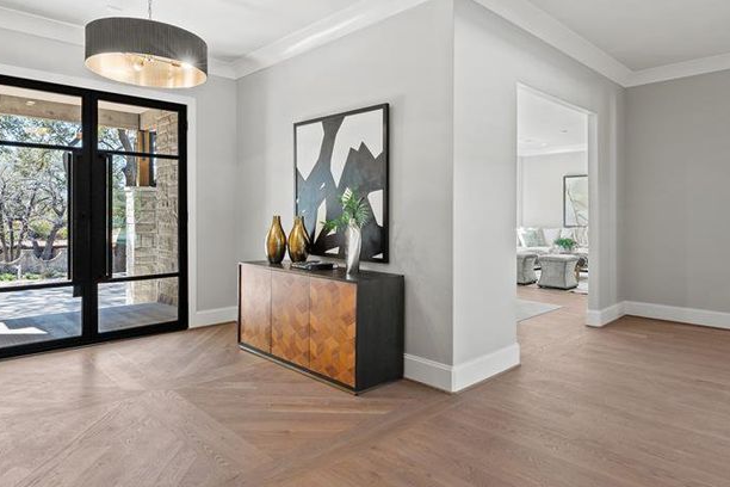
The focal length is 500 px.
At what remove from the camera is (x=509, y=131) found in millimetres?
3789

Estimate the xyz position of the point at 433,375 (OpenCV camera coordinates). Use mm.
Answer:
(479, 896, 3443)

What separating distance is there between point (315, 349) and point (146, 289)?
2330 millimetres

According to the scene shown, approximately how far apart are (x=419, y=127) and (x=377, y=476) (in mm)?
2237

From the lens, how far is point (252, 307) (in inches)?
172

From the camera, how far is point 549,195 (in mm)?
11299

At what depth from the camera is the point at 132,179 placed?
16.1 feet

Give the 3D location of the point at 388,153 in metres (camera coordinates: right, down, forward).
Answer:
(0.18, -0.68, 3.69)

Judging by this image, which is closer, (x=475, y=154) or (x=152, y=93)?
(x=475, y=154)

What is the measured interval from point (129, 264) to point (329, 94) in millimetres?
2556

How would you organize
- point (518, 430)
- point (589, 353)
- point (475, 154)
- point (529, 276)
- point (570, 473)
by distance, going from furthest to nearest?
point (529, 276)
point (589, 353)
point (475, 154)
point (518, 430)
point (570, 473)

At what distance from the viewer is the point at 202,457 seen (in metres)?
2.56

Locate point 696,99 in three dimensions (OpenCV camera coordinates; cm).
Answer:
(355, -154, 505)

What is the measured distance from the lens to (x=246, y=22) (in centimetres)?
423

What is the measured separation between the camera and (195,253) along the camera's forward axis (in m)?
5.32

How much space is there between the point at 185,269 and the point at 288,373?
6.81 feet

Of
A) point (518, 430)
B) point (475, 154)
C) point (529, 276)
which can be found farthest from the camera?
point (529, 276)

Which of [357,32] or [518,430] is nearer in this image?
[518,430]

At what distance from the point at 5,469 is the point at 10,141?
9.45 feet

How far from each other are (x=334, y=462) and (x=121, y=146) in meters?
3.77

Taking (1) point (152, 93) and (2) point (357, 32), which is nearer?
(2) point (357, 32)

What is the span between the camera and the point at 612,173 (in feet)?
17.4

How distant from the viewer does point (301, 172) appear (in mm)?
4565
